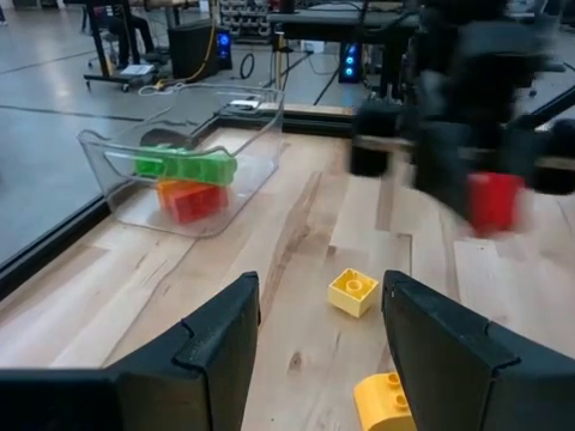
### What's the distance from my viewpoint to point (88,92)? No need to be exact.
around 13 ft

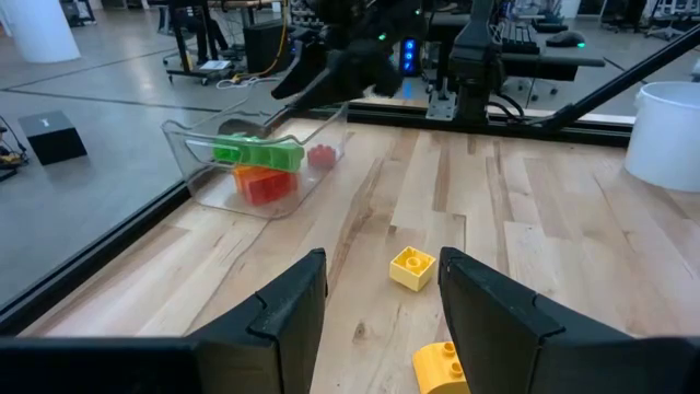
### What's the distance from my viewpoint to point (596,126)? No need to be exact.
around 2 ft

